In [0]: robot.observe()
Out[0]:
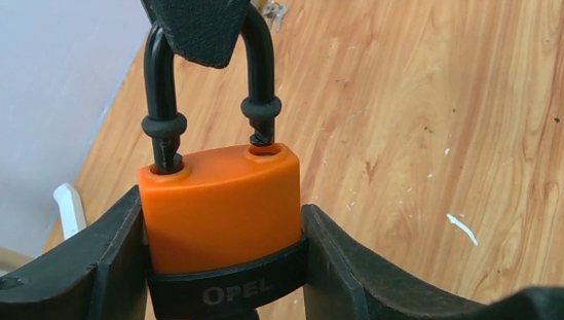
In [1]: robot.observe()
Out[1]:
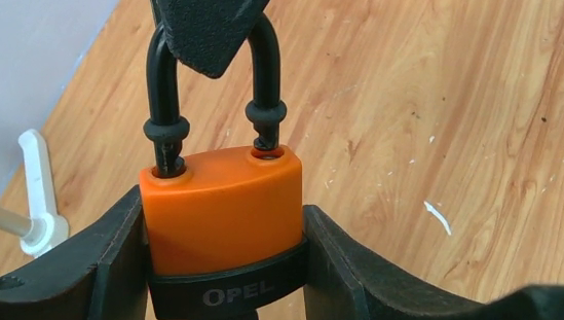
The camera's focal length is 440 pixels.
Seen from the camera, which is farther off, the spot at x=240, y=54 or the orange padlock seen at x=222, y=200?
the spot at x=240, y=54

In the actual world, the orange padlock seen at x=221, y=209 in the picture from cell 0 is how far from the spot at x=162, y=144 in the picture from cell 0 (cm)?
2.2 centimeters

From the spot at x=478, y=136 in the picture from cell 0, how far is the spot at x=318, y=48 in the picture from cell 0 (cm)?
22.3 centimeters

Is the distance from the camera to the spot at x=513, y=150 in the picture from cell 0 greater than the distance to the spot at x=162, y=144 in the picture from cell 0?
yes

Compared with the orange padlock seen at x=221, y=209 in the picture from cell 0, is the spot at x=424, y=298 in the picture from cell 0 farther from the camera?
no

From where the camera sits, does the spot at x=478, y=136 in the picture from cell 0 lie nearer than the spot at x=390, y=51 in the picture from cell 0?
yes

